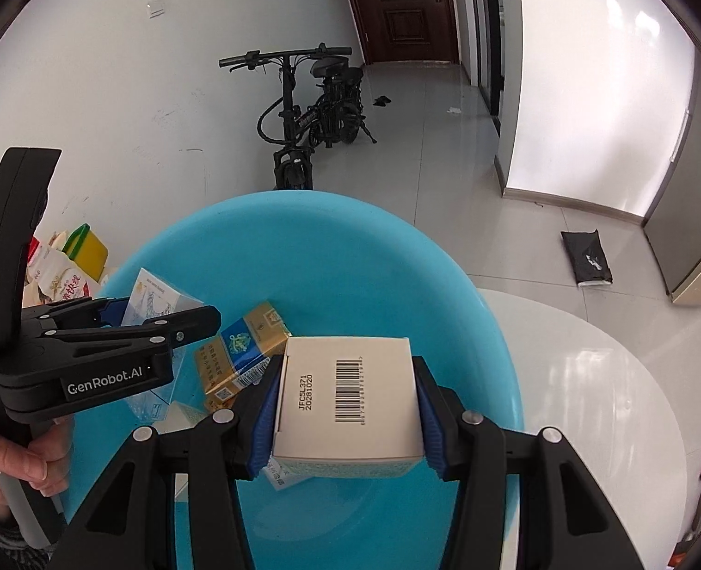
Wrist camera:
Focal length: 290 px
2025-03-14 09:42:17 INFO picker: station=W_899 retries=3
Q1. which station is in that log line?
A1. W_899

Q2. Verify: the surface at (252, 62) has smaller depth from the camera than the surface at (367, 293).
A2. no

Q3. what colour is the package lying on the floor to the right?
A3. The package on the floor is black.

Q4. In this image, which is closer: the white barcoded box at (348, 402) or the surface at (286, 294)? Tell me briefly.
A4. The closer one is the white barcoded box at (348, 402).

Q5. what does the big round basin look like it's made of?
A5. plastic

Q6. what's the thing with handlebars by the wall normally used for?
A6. riding around

